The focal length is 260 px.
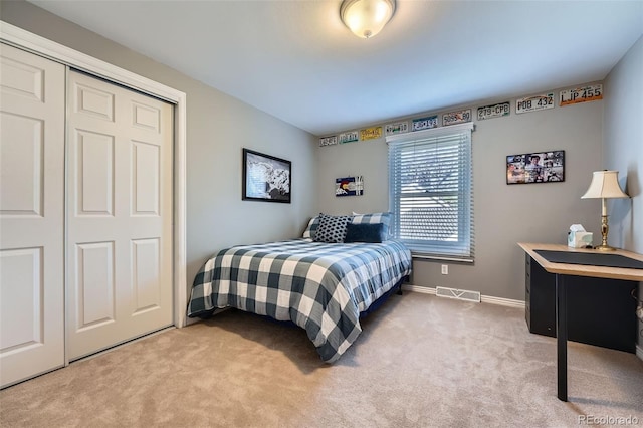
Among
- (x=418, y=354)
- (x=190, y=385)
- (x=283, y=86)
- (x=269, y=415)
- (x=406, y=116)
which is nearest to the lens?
(x=269, y=415)

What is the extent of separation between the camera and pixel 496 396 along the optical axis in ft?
4.67

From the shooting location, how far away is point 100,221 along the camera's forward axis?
193 cm

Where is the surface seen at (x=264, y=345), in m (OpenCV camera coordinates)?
(-0.44, 1.03, 2.04)

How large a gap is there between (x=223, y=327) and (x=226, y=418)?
119 cm

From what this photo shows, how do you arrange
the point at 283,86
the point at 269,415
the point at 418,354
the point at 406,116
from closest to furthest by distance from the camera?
1. the point at 269,415
2. the point at 418,354
3. the point at 283,86
4. the point at 406,116

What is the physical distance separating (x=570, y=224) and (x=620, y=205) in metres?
0.49

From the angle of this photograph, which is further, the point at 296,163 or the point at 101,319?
the point at 296,163

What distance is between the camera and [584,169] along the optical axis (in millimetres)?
2570

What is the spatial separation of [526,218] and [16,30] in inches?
171

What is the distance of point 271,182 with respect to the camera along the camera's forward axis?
3.36 metres

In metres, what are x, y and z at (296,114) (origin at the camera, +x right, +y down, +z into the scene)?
(-0.32, -1.29, 3.35)

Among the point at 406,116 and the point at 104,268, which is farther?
the point at 406,116

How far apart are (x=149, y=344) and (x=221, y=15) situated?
2.45 metres

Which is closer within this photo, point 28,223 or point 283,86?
point 28,223

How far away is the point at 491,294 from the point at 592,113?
2.07 m

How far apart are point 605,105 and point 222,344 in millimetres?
4028

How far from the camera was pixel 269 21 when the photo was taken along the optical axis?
175 centimetres

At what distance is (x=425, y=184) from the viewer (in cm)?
336

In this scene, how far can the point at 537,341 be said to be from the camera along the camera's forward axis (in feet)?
6.73

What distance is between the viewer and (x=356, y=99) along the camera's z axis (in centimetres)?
292

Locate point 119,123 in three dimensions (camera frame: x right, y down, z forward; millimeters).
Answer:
(-1576, -708, 2027)

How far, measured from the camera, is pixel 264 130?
10.7 ft
